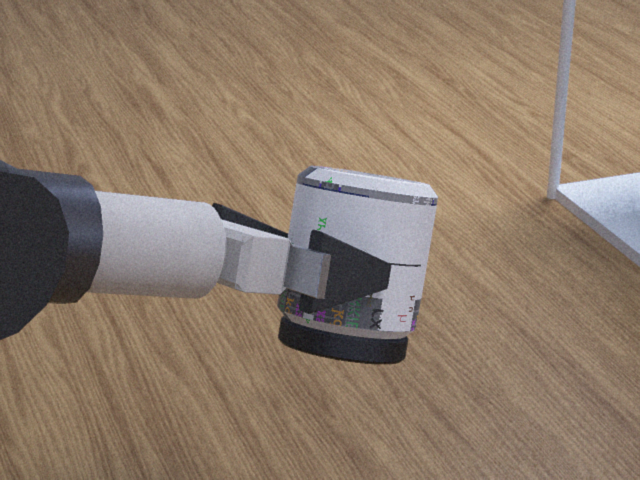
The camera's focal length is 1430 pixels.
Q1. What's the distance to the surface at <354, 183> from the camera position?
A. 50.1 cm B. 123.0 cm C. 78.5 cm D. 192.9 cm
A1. C

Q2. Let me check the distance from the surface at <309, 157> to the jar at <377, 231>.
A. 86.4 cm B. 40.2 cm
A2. A

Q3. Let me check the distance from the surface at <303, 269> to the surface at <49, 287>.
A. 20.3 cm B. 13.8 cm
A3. B

